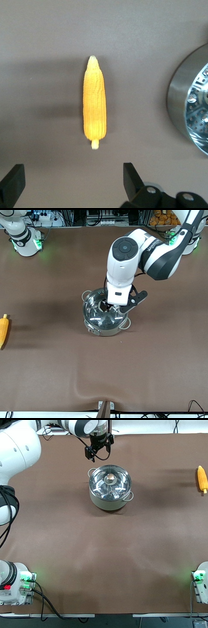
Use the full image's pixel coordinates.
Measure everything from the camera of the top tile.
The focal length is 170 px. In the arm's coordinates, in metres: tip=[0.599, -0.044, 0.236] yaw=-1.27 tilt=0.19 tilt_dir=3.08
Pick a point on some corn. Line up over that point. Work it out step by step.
Corn: at (95, 104)
Spot straight below the gripper: (85, 106)
Gap right in the image ≈ 0.020 m
Gap up in the image ≈ 0.005 m
Image right, in the arm's axes = (cos(yaw), sin(yaw)) = (cos(-1.27), sin(-1.27)) = (0.296, -0.955)
Image up, in the arm's axes = (-sin(yaw), cos(yaw)) = (0.955, 0.296)
Move = gap right · image right + gap up · image up = 0.020 · (0.296, -0.955) + 0.005 · (0.955, 0.296) = (0.011, -0.018) m
New position = tip + move = (0.599, -0.044) + (0.011, -0.018) = (0.610, -0.062) m
Distance to move = √(0.011² + (-0.018)²) = 0.021 m
Lined up already (within 0.02 m)? 0.021 ≥ 0.02, so no
